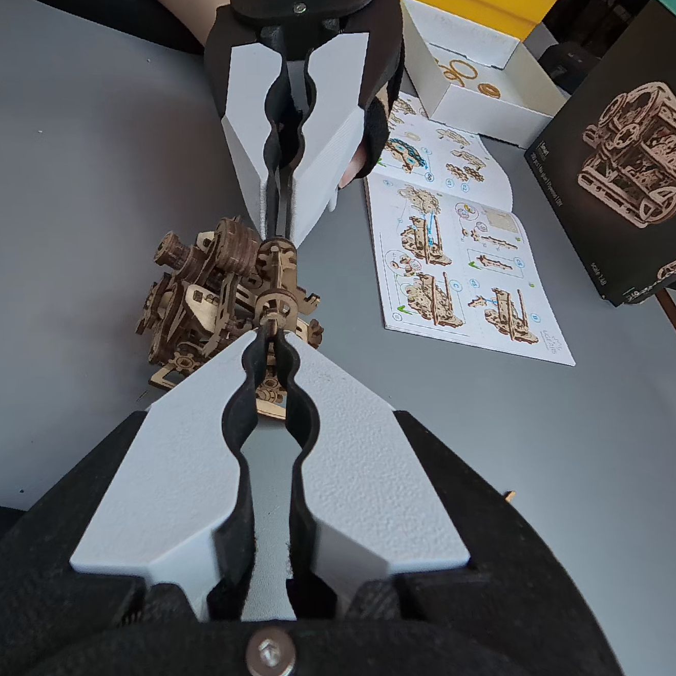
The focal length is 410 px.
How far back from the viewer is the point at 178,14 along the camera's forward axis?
314mm

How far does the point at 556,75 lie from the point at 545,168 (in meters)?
0.281

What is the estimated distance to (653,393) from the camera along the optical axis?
1.056ft

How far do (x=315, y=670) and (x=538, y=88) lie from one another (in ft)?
2.062

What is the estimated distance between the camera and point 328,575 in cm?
7.0

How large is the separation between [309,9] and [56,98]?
0.564 feet

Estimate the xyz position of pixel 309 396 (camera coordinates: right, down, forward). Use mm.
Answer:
(-8, 15, 100)

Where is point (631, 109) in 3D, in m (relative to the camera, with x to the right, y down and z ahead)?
(0.220, -0.174, 0.373)

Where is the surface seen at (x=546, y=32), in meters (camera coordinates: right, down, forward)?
(0.351, -0.531, 0.833)

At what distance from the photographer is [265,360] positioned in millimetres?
129

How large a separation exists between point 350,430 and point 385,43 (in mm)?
178

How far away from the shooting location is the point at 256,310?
147 millimetres

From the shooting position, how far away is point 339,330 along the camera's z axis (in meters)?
0.237

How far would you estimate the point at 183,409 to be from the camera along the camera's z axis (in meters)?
0.090

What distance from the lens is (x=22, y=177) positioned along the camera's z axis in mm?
205

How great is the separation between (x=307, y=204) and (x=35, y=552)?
14.9 cm

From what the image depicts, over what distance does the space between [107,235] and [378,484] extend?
20.2 cm

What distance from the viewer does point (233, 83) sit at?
0.189 m
